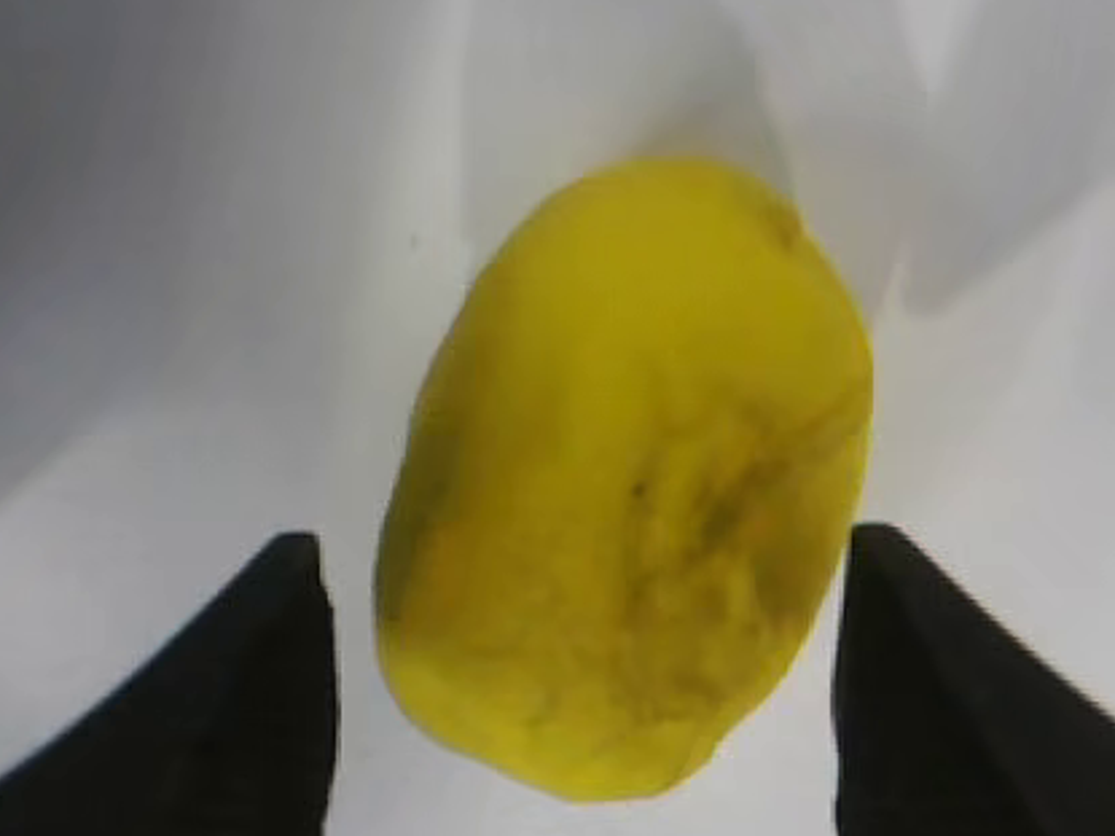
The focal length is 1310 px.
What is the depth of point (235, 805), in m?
0.088
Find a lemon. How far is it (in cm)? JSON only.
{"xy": [621, 512], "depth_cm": 11.6}
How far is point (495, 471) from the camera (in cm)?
11.8
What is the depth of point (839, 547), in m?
0.134
